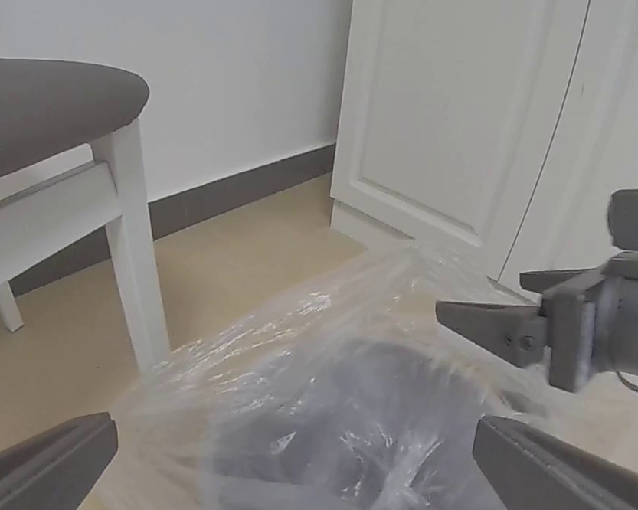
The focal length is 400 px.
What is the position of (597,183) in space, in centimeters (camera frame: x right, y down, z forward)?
(40.2, -9.6, 50.0)

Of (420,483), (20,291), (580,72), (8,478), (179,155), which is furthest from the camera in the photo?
(179,155)

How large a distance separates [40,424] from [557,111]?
837 millimetres

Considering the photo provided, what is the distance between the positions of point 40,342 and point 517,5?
2.919 ft

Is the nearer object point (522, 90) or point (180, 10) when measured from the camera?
point (522, 90)

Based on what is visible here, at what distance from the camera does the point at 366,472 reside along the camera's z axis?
1.022 feet

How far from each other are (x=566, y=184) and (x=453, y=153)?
0.191 metres

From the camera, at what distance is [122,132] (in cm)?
22.3

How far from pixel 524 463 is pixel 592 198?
58.0 cm

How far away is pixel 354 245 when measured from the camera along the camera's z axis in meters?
0.883

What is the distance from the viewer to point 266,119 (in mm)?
903

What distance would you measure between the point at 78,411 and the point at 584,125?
2.641ft

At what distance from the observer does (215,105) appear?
77.6 cm

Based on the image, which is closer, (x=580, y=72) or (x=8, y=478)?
(x=8, y=478)

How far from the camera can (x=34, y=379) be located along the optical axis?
492 millimetres

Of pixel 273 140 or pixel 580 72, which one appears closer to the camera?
pixel 580 72

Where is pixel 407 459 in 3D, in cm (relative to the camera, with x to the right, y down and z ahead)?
(7.5, 17.1, 31.1)

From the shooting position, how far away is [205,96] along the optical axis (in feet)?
2.454

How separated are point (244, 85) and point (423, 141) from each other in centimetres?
40.7

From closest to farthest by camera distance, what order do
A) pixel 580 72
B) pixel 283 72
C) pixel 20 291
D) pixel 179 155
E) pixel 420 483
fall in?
pixel 420 483 → pixel 580 72 → pixel 20 291 → pixel 179 155 → pixel 283 72

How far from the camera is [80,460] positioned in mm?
74

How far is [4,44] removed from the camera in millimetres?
426

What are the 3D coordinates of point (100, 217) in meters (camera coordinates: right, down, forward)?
(-0.141, -0.023, 0.234)
